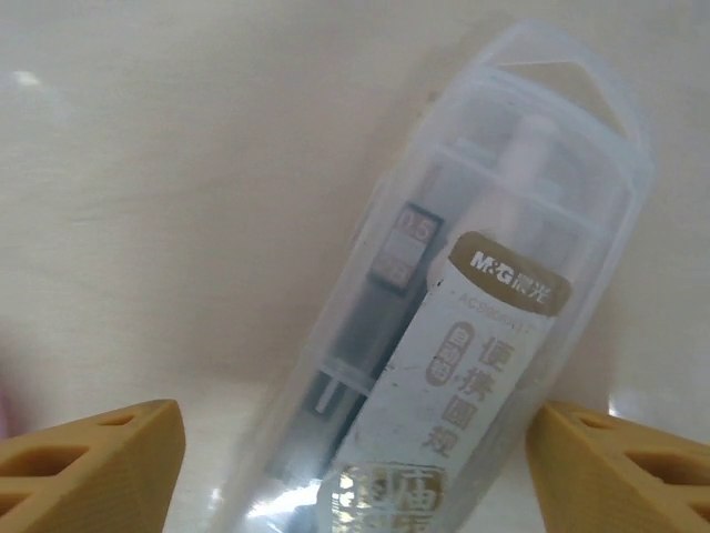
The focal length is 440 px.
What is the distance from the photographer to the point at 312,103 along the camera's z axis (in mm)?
96

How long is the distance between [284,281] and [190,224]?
2.7 centimetres

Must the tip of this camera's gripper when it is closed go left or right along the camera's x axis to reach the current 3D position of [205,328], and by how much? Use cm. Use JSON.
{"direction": "left", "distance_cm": 3.7}

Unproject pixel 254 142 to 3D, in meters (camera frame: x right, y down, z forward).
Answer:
(-0.022, -0.028, 0.099)

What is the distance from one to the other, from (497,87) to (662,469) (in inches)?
2.99

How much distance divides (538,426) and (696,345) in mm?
37

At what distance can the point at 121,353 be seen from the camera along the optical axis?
0.367ft

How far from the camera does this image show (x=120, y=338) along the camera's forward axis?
0.365ft

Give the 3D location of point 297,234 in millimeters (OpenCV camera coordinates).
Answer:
(-13, -7, 100)

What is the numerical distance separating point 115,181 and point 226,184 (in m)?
0.029

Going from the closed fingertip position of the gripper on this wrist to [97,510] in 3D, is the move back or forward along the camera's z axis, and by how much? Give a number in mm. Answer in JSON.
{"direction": "back", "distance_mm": 28}

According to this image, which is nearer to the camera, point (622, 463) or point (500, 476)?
point (622, 463)

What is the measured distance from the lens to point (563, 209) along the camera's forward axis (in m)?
0.090

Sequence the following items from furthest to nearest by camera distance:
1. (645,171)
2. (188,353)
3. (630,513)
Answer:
(188,353), (645,171), (630,513)

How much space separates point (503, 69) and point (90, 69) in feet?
0.310

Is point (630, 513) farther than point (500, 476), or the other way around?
point (500, 476)

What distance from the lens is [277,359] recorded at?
105 mm

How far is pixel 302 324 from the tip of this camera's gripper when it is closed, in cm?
2.5

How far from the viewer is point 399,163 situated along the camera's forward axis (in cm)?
9.5

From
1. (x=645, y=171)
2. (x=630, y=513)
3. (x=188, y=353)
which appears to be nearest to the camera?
(x=630, y=513)

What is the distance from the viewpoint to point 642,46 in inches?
3.33

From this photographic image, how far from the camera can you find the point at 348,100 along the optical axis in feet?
0.311

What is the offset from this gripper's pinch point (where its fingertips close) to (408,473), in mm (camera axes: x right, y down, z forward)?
(10, 7, -9)

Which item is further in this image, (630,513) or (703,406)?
(703,406)

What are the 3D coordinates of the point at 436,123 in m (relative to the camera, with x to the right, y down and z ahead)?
(0.018, -0.030, 0.093)

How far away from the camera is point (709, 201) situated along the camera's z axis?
86mm

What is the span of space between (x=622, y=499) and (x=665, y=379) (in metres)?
0.041
